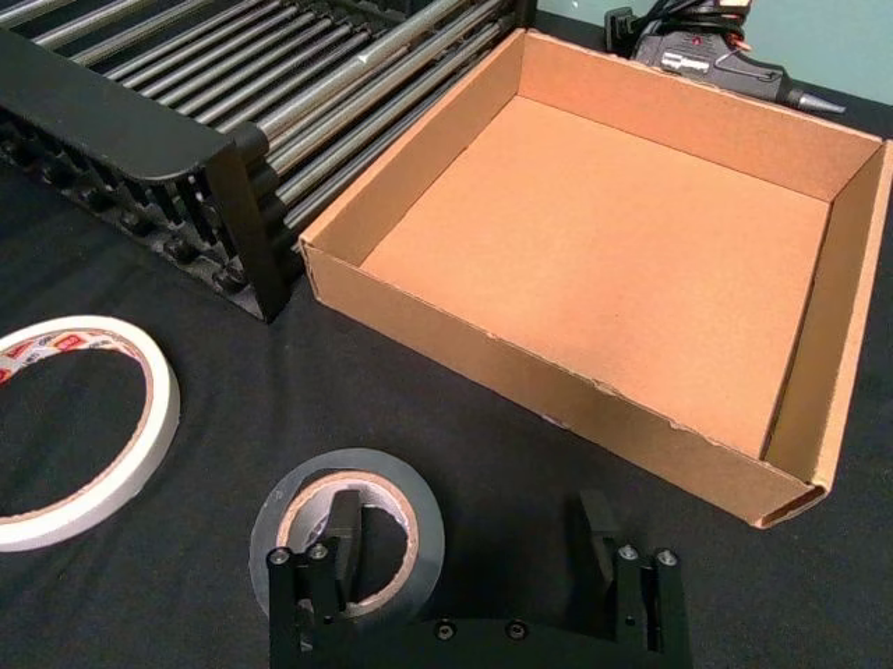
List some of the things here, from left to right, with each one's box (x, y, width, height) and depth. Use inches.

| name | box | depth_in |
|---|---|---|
| white tape roll | [0, 316, 180, 236] | 7.4 |
| black roller conveyor | [0, 0, 532, 321] | 6.9 |
| gray tape roll | [248, 449, 197, 181] | 6.7 |
| open cardboard box | [300, 31, 593, 496] | 10.3 |
| gray power tool | [606, 0, 240, 113] | 12.8 |

